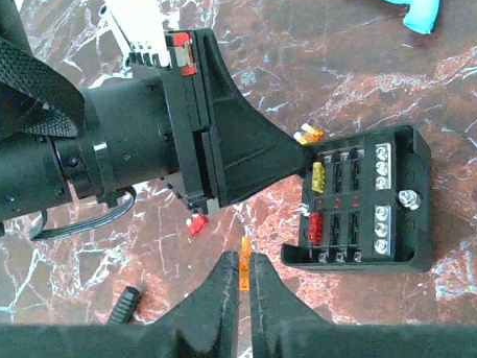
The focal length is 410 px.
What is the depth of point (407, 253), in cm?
23.1
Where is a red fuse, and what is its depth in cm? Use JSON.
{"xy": [314, 218], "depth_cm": 26.5}
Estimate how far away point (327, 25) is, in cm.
33.6
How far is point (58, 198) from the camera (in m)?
0.211
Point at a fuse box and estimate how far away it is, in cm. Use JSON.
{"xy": [365, 220], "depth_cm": 24.3}
